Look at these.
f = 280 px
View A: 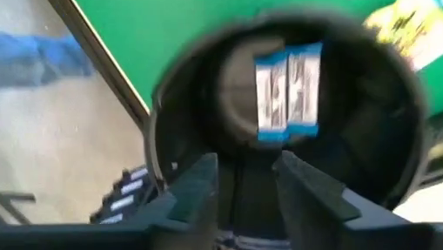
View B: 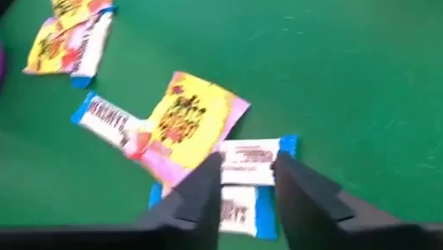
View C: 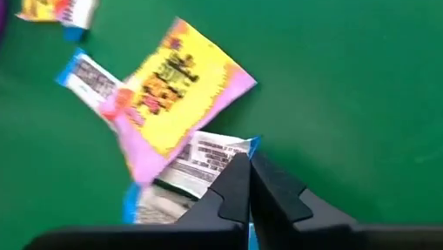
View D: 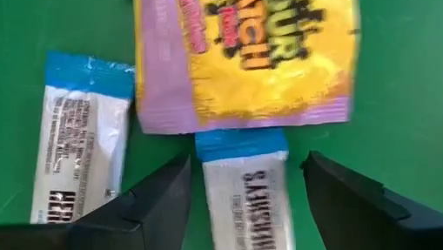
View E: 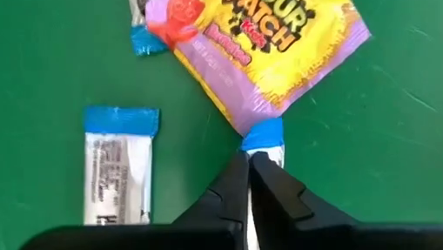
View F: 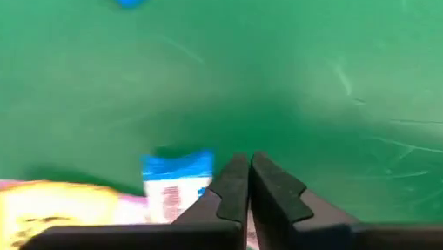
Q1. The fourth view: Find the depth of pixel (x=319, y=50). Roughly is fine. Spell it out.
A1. One hundred two millimetres

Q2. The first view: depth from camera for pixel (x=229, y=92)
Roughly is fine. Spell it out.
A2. Two hundred eighty-nine millimetres

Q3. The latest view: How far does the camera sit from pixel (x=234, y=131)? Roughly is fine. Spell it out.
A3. One hundred thirty-one millimetres

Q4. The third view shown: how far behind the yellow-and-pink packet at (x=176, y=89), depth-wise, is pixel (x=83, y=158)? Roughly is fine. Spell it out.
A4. Forty-eight millimetres

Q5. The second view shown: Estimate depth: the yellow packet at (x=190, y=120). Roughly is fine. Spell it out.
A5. Two hundred fourteen millimetres

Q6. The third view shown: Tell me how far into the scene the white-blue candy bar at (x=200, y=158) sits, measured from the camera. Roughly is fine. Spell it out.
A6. One hundred forty millimetres

